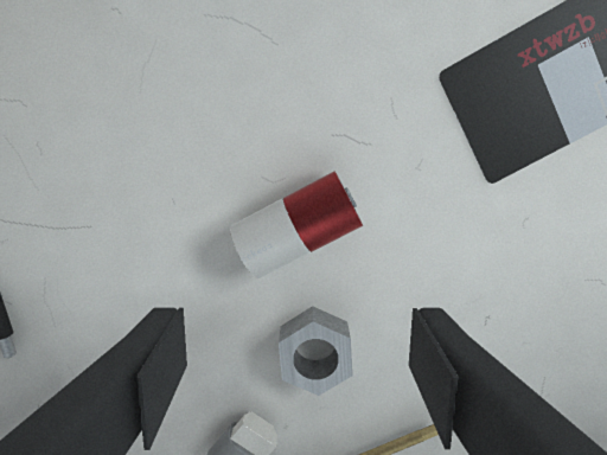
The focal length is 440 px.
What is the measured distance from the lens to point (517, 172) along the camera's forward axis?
19.5 cm

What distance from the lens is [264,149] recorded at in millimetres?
194

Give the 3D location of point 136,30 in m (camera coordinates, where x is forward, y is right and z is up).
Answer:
(0.183, -0.068, 0.081)

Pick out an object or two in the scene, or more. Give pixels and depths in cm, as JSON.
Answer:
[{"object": "card", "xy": [532, 88], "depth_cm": 18.6}, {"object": "nut", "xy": [320, 369], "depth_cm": 20.9}, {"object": "plug", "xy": [247, 437], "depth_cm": 21.1}, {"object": "battery", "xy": [295, 225], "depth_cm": 17.5}]

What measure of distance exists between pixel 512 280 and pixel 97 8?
215 millimetres

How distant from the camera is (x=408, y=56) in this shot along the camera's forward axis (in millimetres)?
184

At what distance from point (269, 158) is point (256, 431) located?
0.129 m

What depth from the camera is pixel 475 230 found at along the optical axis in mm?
201

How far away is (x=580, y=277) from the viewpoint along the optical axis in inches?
8.12

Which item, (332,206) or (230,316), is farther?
(230,316)

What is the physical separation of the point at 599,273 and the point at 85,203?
23.7cm

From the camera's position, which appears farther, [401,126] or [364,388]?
[364,388]

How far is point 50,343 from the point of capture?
0.712 ft

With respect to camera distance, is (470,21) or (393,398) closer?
(470,21)

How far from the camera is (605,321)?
0.211 metres

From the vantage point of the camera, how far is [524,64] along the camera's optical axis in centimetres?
18.4

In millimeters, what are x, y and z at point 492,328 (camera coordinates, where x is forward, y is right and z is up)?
(213, 91, -49)

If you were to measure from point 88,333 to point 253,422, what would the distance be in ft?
0.298
